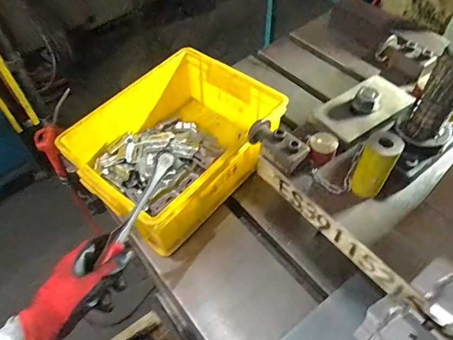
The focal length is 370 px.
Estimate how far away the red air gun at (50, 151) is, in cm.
77.4
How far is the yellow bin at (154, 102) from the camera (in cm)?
68.3
